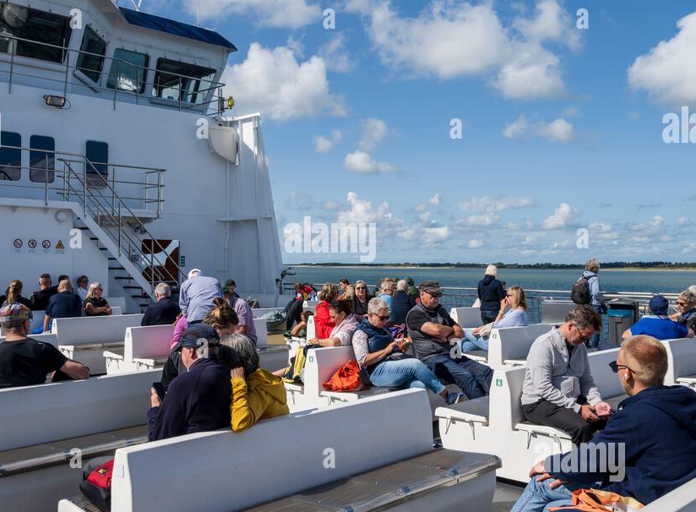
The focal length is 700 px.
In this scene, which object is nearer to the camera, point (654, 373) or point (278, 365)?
point (654, 373)

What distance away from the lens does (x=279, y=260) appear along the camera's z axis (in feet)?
55.8

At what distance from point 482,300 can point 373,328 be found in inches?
188

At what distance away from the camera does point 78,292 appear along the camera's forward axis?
500 inches

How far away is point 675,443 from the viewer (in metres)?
3.16

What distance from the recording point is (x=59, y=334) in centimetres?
1007

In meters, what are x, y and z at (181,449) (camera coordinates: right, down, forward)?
(-0.83, 0.96, 3.43)

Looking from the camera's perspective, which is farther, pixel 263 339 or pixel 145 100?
pixel 145 100

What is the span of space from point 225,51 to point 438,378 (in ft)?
45.0

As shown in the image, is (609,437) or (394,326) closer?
(609,437)

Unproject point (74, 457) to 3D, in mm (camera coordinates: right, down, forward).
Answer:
(-1864, 1374, 4672)

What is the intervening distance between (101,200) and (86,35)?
381 cm

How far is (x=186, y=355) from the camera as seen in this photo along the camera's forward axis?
415 centimetres

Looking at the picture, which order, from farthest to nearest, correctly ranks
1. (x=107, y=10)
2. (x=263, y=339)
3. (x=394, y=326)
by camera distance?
1. (x=107, y=10)
2. (x=263, y=339)
3. (x=394, y=326)

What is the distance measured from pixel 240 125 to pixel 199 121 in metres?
1.02

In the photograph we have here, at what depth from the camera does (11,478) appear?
14.4 feet

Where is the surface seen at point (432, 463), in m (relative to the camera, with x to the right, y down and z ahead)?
(0.55, 1.36, 4.54)

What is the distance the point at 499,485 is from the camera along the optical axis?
568cm

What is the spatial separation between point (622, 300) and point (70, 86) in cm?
1235

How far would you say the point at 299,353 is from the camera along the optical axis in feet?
22.8

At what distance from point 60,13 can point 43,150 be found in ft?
13.8

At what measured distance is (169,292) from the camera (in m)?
10.2

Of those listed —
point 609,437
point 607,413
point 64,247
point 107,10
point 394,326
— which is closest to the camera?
point 609,437
